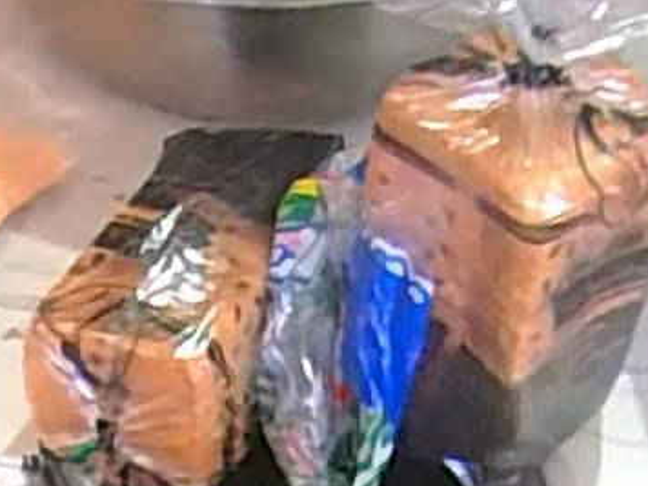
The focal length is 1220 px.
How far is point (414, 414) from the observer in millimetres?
695

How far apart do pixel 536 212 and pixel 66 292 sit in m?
0.243

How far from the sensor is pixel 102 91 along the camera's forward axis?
0.989 metres

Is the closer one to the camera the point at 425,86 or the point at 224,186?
the point at 425,86

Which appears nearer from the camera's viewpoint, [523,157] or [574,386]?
[523,157]

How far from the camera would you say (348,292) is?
2.168ft

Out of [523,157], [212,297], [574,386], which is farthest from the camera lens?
[574,386]

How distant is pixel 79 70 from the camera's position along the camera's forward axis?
984 millimetres

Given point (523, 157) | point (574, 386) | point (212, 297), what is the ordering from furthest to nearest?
point (574, 386), point (212, 297), point (523, 157)

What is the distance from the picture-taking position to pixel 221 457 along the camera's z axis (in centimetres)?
67.0

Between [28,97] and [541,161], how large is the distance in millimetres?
533

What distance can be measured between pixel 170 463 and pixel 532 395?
19.9 centimetres

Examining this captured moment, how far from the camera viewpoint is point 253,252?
2.256ft

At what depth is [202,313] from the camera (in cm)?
63.0

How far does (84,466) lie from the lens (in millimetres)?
655

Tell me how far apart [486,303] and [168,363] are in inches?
6.40

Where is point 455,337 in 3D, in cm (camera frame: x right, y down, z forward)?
(6.6, 4.8, 64.1)

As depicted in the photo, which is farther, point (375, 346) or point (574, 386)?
point (574, 386)

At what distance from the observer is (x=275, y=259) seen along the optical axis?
68.5cm

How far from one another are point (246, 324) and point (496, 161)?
0.540 feet

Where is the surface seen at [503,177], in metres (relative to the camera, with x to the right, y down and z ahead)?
(0.081, -0.030, 0.583)

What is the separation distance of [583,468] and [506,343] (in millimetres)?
154

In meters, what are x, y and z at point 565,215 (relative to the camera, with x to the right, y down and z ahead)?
(0.109, -0.013, 0.583)
